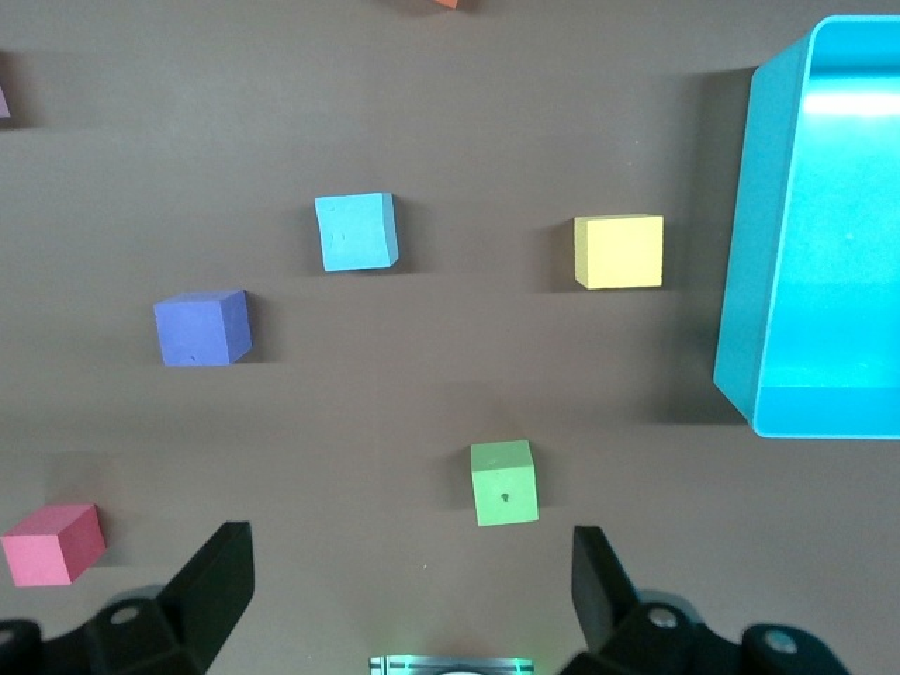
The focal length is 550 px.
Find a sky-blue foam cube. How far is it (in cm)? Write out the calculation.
Position in the image: (357, 228)
Edges: (320, 235), (394, 229)
Apparent size = sqrt((394 - 320)^2 + (235 - 229)^2) = 74 px
Real size: about 6.5 cm
Depth = focal length * real size / apparent size = 550 * 6.5 / 74 = 48.3 cm
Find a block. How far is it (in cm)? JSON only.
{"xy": [58, 542], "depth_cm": 54.7}
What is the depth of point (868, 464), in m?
0.572
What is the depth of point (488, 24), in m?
0.475
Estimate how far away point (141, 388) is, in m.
0.570
